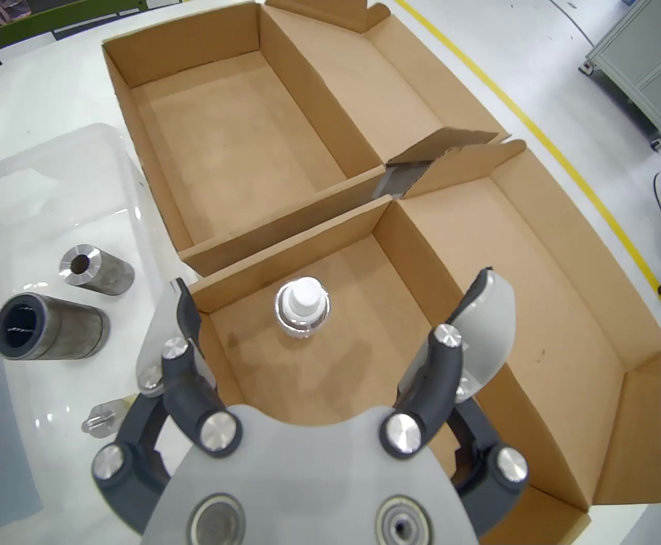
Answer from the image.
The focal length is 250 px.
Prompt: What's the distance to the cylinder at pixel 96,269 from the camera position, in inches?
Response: The camera is 8.0 inches from the cylinder at pixel 96,269.

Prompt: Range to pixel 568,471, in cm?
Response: Maybe 17.2 centimetres.

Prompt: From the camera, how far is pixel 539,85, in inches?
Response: Pixel 539,85 sits about 55.5 inches away.

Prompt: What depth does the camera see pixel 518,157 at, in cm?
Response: The camera is 31.2 centimetres from pixel 518,157.

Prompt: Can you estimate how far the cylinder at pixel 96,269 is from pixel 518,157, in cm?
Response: roughly 49.0 centimetres

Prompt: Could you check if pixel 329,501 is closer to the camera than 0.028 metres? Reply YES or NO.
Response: NO.

